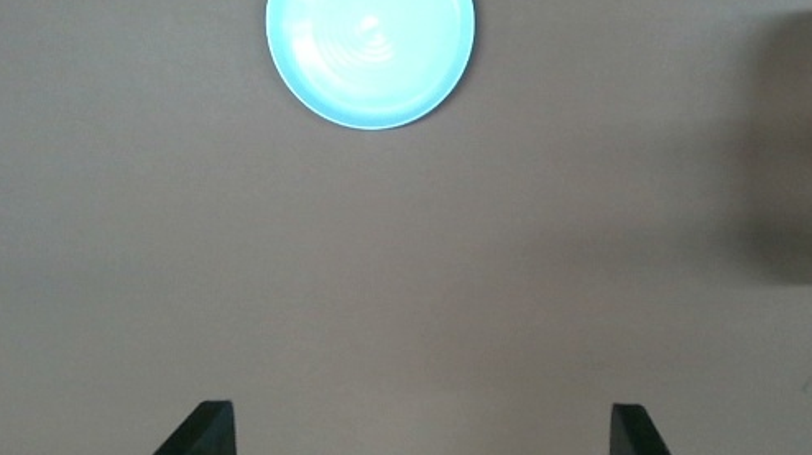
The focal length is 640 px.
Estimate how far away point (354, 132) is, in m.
0.596
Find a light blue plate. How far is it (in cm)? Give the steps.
Position in the image: (370, 12)
Edge pixels: (267, 22), (474, 22)
Apparent span = 474 − 267 = 207 px
True span ≈ 18.4 cm
Distance from the camera = focal length × true span ÷ apparent span = 640 × 18.4 ÷ 207 = 56.9 cm
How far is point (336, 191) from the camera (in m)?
0.606
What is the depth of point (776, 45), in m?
0.575
